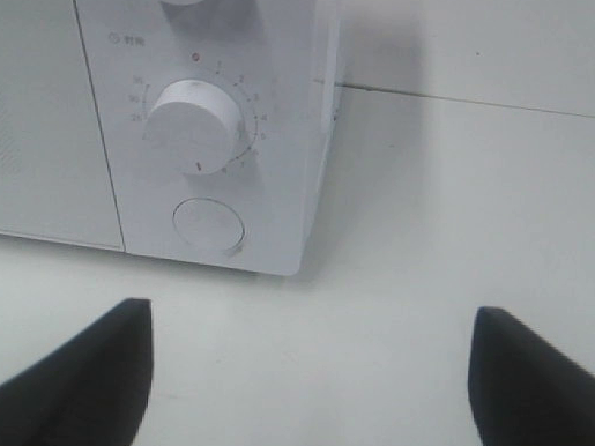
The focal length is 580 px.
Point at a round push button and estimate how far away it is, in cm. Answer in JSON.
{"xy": [208, 224], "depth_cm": 28.3}
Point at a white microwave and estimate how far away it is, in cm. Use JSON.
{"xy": [141, 81], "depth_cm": 24.0}
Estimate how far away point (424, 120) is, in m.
0.472
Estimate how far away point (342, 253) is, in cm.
34.1
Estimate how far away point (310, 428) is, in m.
0.253
